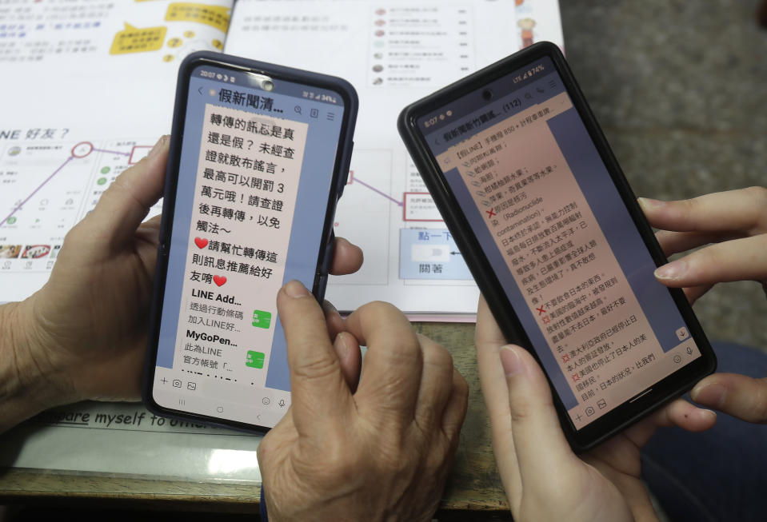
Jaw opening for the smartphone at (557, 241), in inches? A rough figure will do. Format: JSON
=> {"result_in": 3}
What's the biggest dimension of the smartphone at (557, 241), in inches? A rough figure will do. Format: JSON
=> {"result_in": 6}
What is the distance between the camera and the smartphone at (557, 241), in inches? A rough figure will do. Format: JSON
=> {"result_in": 10}
